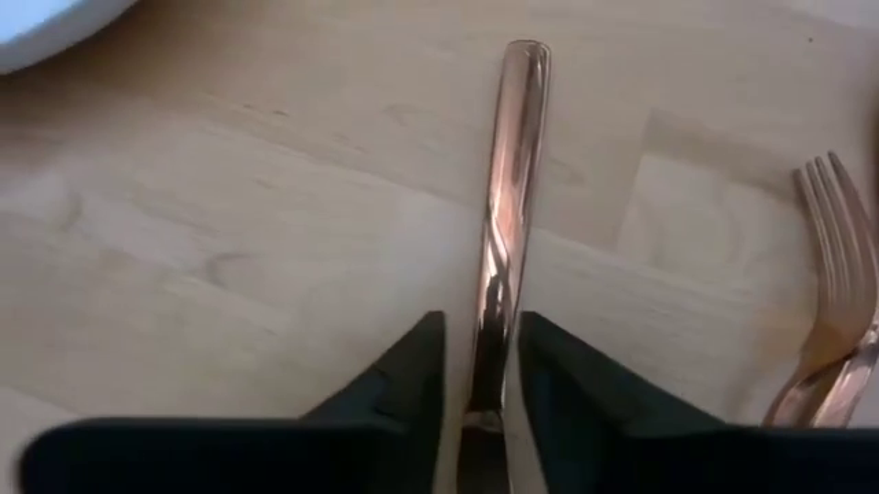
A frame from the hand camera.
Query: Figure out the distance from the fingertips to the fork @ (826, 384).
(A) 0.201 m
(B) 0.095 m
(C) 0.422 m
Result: (B) 0.095 m
